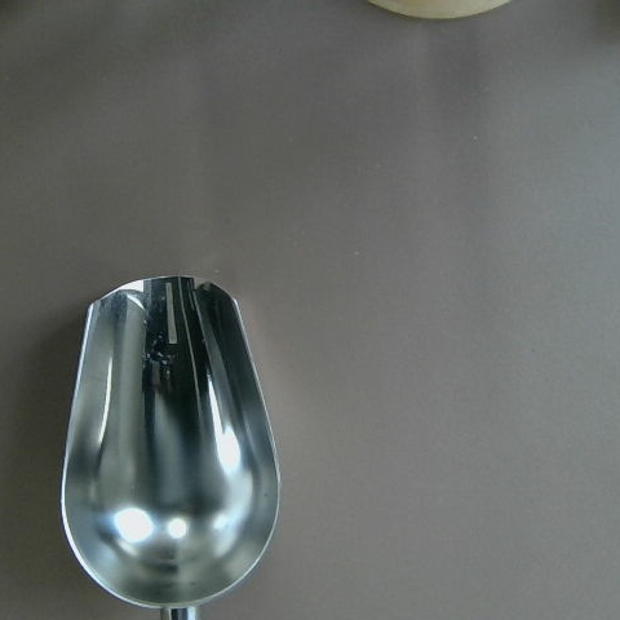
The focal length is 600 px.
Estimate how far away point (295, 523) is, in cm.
30.6
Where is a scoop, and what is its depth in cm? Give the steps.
Position in the image: (173, 481)
Edges: (66, 448), (273, 448)
Size in pixels = 273 - 66 = 207 px
Actual size ≈ 9.9 cm
Distance from the camera = focal length · actual size / size in pixels = 600 · 9.9 / 207 = 28.7 cm
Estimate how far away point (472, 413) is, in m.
0.305
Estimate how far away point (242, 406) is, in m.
0.287
